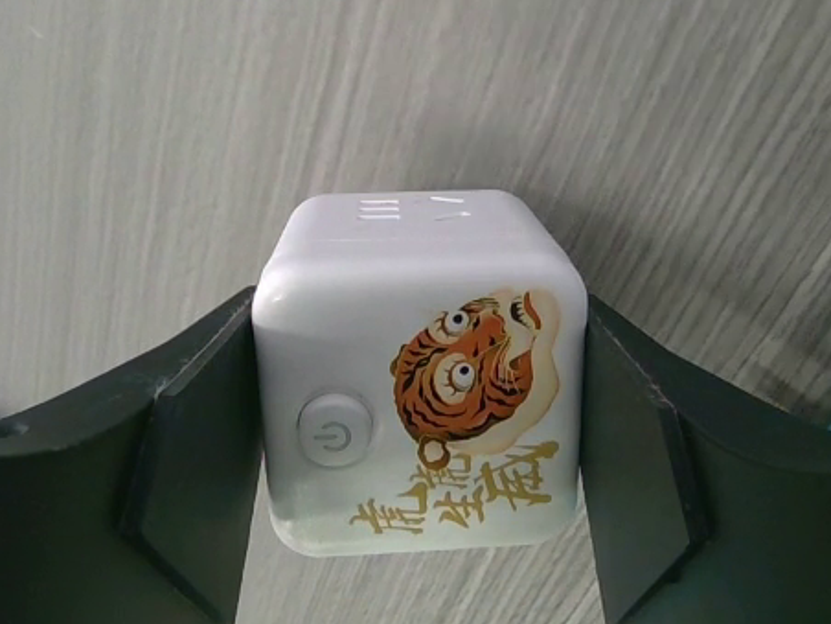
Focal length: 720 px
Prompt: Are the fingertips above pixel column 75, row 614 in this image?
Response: yes

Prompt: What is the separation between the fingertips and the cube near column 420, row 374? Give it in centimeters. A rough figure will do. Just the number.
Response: 4

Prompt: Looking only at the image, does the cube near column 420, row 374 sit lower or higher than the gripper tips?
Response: lower

